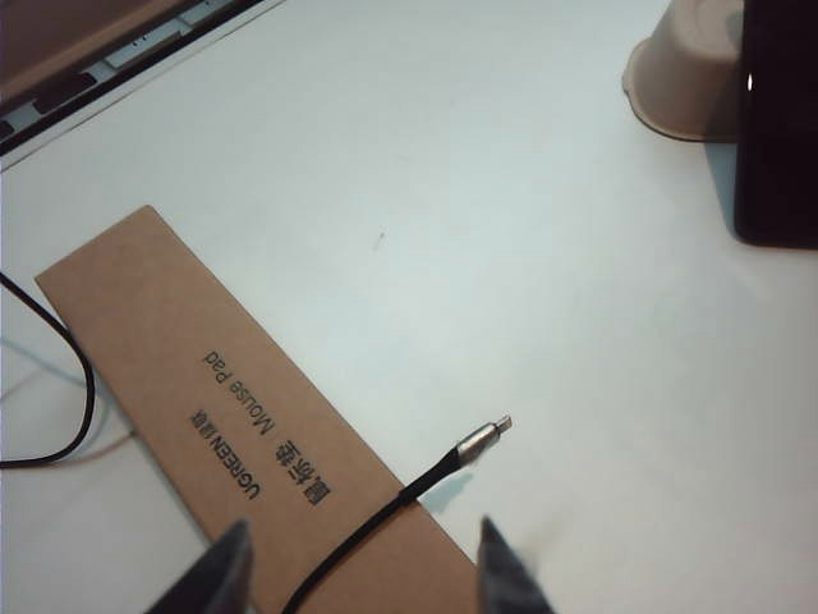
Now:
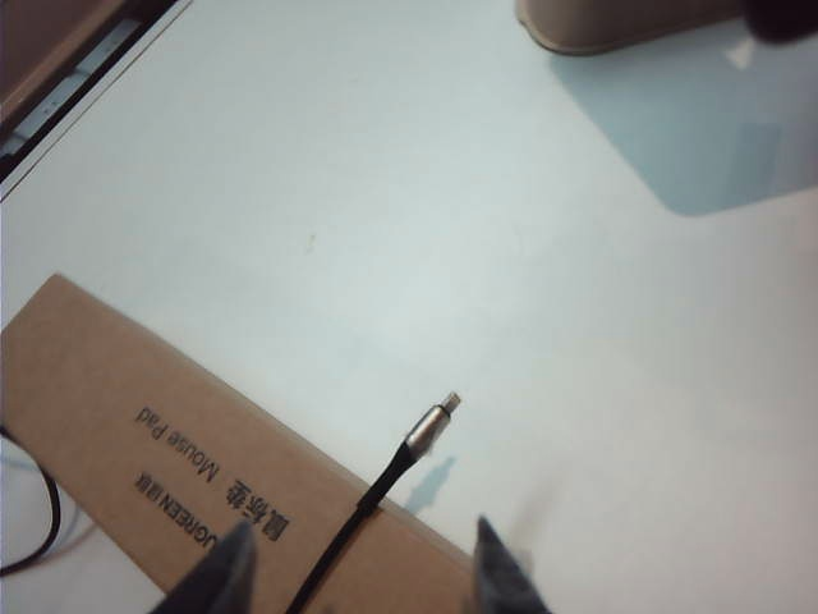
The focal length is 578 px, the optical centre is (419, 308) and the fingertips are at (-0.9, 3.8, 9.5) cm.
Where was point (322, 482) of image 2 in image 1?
[369, 465]
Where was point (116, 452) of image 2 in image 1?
[178, 384]
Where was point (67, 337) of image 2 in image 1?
[149, 266]
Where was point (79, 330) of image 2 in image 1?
[162, 264]
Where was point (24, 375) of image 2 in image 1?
[100, 289]
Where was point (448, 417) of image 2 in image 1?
[498, 436]
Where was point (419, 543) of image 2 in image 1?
[448, 541]
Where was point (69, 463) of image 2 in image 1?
[129, 383]
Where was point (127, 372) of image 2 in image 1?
[201, 315]
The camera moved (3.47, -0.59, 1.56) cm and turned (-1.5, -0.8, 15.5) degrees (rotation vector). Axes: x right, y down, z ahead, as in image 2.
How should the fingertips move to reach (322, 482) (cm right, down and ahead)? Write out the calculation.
Match in image 1: (369, 465)
Lens distortion: small
Corrected for the turn = (369, 465) rotated by (1.5, 0.8, -15.5) degrees = (419, 455)
Parallax in x = 419 - 322 = 97 px
Pixels from centre = 419 - 419 = 0 px
Depth = (focal length * move right - pixels from centre * move ahead) / parallax = (578 * 3.47 - 0 * 1.56) / 97 = (2005.66 - 0) / 97 = 2005.66 / 97 = 20.7 cm
Right of the camera = (x - centre x) * depth / focal length = (322 - 419) * 20.7 / 578 = -3.5 cm
Down from the camera = (y - centre y) * depth / focal length = (482 - 308) * 20.7 / 578 = 6.2 cm
Offset = (right, down, depth) - fingertips = (-3.5, 6.2, 20.7) - (-0.9, 3.8, 9.5) = (-2.6, 2.4, 11.2) cm
Between the fingers? no
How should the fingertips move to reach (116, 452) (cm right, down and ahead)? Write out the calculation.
Match in image 1: (178, 384)
Lens distortion: small
Corrected for the turn = (178, 384) rotated by (1.5, 0.8, -15.5) degrees = (215, 428)
Parallax in x = 215 - 116 = 99 px
Pixels from centre = 215 - 419 = -204 px
Depth = (focal length * move right - pixels from centre * move ahead) / parallax = (578 * 3.47 - (-204) * 1.56) / 99 = (2005.66 - (-318.24)) / 99 = 2323.9 / 99 = 23.5 cm
Right of the camera = (x - centre x) * depth / focal length = (116 - 419) * 23.5 / 578 = -12.3 cm
Down from the camera = (y - centre y) * depth / focal length = (452 - 308) * 23.5 / 578 = 5.9 cm
Offset = (right, down, depth) - fingertips = (-12.3, 5.9, 23.5) - (-0.9, 3.8, 9.5) = (-11.4, 2.1, 14.0) cm
Between the fingers? no
